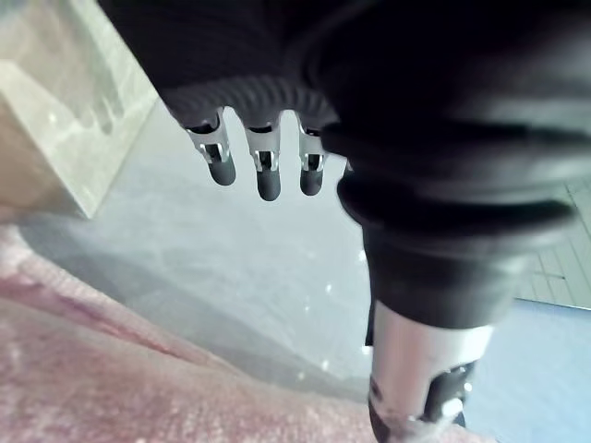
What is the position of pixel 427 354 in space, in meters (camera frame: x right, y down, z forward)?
(0.035, 0.035, 0.079)

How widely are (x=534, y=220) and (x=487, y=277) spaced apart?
16 mm

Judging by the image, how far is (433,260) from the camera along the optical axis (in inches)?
2.72

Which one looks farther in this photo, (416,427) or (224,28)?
(416,427)

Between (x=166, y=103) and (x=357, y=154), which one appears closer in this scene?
(x=357, y=154)

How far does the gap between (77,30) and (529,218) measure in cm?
21.0

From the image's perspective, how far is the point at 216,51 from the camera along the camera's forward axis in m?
0.075

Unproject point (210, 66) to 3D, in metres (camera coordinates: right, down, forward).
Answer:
(-0.026, -0.047, 0.079)

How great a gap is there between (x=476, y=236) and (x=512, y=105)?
1.06 inches

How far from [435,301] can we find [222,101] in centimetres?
8.9

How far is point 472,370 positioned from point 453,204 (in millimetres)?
51

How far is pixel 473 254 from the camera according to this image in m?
0.065

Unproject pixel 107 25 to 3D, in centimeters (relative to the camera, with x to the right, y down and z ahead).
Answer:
(-11.1, -11.7, 15.7)

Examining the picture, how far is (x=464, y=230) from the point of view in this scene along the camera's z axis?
6.3 centimetres

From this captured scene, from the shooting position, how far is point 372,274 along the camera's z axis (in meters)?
0.085

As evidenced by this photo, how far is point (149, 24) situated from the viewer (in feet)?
0.228

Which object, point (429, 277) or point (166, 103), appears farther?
point (166, 103)

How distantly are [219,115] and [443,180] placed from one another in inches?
4.26

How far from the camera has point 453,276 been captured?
6.9 cm

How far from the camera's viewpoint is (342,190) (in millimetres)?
82

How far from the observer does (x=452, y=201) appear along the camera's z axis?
64 millimetres
